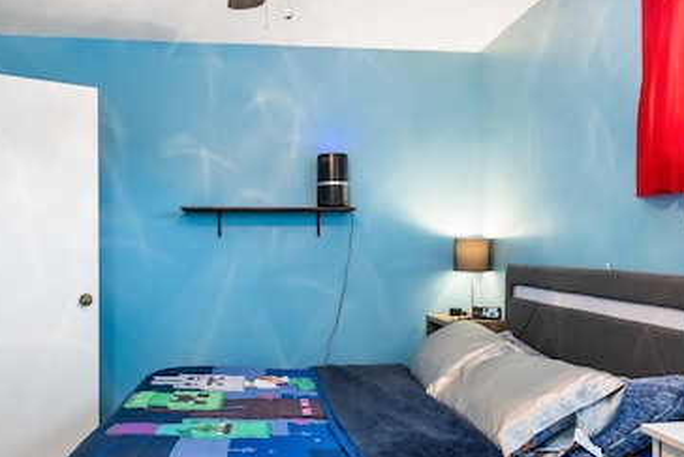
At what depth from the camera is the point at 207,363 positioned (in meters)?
3.34

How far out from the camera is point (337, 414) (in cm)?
204

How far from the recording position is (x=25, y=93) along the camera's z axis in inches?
111

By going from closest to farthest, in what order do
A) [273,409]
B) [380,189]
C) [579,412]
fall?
[579,412] → [273,409] → [380,189]

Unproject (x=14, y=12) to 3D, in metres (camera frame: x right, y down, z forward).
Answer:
(-1.85, -1.21, 2.92)

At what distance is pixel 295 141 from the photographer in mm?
3462

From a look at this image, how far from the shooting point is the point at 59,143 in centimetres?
289

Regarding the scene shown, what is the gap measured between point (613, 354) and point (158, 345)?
255 centimetres

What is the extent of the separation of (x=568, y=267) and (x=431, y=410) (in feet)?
3.37

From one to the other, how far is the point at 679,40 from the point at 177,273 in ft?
9.23

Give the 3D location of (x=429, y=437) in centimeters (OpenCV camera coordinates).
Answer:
(28, 69, 174)

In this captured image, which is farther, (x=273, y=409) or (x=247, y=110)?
(x=247, y=110)

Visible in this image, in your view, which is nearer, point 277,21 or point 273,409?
point 273,409

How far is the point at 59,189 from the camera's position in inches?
114

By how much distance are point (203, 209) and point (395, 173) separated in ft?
4.20

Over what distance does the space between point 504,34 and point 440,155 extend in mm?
819

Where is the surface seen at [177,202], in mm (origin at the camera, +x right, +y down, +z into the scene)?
(-1067, -167, 3357)

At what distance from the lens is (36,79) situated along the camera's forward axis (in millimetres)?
3023

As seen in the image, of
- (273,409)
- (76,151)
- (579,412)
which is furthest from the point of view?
(76,151)

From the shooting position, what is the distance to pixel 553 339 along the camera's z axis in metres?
2.50

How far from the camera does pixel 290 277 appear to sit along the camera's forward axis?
3428 mm

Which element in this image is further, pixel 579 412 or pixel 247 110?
pixel 247 110

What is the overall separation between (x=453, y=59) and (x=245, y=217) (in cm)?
176
